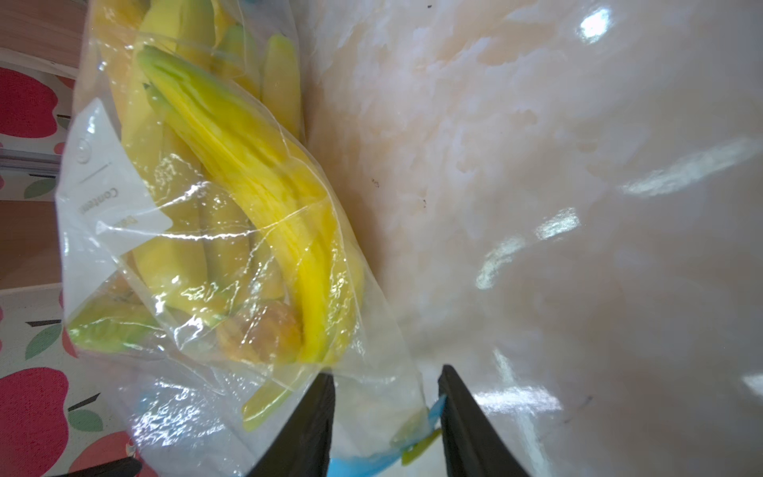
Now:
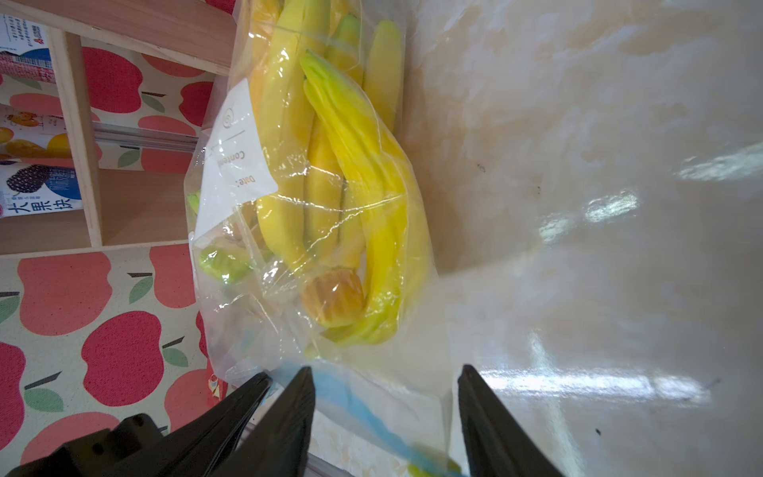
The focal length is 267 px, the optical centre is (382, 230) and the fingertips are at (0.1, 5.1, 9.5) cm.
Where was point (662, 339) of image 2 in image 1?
[543, 356]
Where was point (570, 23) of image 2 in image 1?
[438, 36]
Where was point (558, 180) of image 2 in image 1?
[439, 192]
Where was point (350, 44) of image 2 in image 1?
[238, 55]
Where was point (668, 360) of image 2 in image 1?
[550, 377]
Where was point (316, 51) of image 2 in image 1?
[198, 60]
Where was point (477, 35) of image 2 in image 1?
[365, 51]
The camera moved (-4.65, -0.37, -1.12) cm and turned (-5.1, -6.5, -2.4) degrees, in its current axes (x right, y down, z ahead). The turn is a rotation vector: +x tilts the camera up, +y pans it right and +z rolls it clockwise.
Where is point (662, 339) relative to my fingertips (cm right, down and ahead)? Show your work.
In image 1: (543, 356)
Lens distortion: small
Without the rotation = (543, 356) rotated by (5.1, 6.5, 2.4) degrees = (575, 344)
Shift in x = 575 - 662 = -87 px
Pixels from centre = 575 - 382 = 193 px
Depth = (focal length · move right - pixels from centre · move ahead) / shift = (267 · (-4.65) - 193 · (-1.12)) / (-87) = (-1241.55 - (-216.16)) / (-87) = -1025.39 / (-87) = 11.8 cm
Right of the camera ≈ 12.4 cm
Down from the camera ≈ 4.5 cm
From the fingertips = (right, down, depth) - fingertips = (12.4, 4.5, 11.8) - (0.1, 5.1, 9.5) = (12.3, -0.6, 2.3) cm
Between the fingers? no
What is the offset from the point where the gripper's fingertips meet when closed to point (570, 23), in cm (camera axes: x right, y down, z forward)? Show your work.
In image 1: (438, 36)
Lens distortion: small
Without the rotation = (438, 36) rotated by (5.1, 6.5, 2.4) degrees = (486, -7)
Shift in x = 486 - 570 = -84 px
Pixels from centre = 486 - 382 = 104 px
Depth = (focal length · move right - pixels from centre · move ahead) / shift = (267 · (-4.65) - 104 · (-1.12)) / (-84) = (-1241.55 - (-116.48)) / (-84) = -1125.07 / (-84) = 13.4 cm
Right of the camera ≈ 9.4 cm
Down from the camera ≈ -9.7 cm
From the fingertips = (right, down, depth) - fingertips = (9.4, -9.7, 13.4) - (0.1, 5.1, 9.5) = (9.3, -14.8, 3.9) cm
Between the fingers? no
